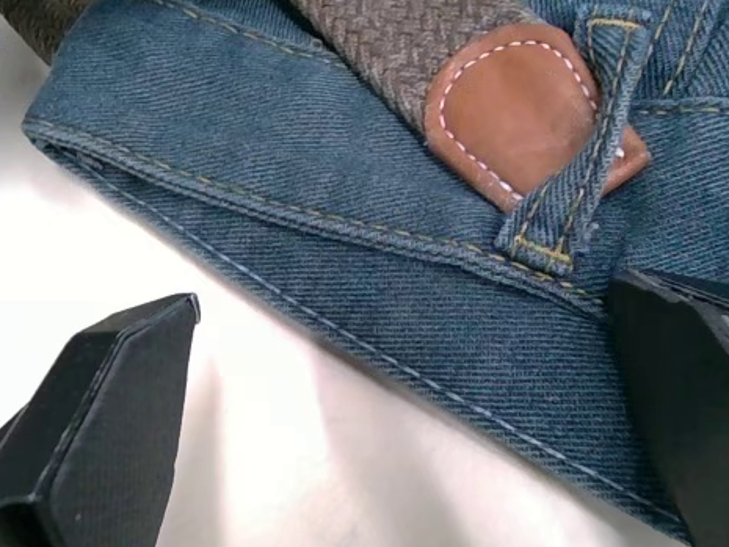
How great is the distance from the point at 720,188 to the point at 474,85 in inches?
1.73

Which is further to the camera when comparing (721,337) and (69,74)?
(69,74)

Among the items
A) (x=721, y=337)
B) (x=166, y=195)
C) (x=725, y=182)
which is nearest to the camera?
(x=721, y=337)

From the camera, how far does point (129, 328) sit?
3.17 inches

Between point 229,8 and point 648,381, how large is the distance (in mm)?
106

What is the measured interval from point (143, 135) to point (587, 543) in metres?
0.106

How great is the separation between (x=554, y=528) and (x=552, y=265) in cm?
4.2

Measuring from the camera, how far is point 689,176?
0.099m

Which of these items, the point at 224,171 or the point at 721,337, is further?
the point at 224,171

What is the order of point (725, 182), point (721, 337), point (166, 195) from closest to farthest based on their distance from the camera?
point (721, 337), point (725, 182), point (166, 195)

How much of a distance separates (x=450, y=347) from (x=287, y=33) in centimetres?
7.2

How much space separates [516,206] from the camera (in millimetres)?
102

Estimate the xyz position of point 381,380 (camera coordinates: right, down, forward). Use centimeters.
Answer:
(0.3, 1.9, 10.9)

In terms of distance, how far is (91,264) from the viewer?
0.449 feet

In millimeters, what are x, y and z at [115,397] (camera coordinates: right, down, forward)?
(-29, 14, 72)

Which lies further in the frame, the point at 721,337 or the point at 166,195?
the point at 166,195

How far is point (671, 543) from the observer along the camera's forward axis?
0.091 metres

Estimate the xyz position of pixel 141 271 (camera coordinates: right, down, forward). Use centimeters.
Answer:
(-4.8, 0.0, 13.0)

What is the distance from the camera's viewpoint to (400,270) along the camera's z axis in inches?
4.19

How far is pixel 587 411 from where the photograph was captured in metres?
0.096

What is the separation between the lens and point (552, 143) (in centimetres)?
10.3

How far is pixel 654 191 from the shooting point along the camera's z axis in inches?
3.95

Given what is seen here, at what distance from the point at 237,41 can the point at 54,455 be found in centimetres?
9.1
